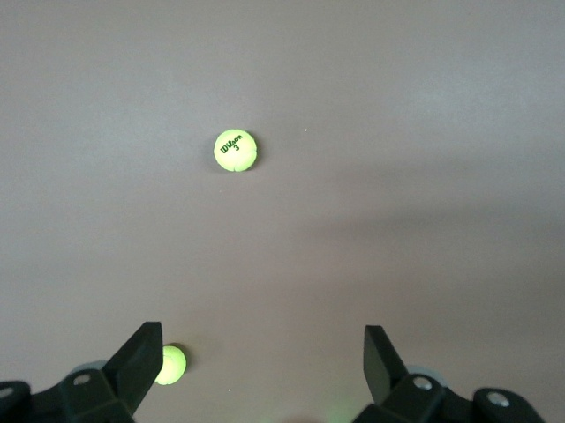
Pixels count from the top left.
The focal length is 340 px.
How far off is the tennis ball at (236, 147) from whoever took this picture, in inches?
21.0 inches

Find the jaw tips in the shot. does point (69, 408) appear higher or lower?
lower

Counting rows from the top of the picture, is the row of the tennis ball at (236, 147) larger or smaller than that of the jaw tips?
smaller

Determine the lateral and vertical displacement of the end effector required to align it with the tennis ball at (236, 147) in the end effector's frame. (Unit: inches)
2.6 inches to the left and 5.3 inches up

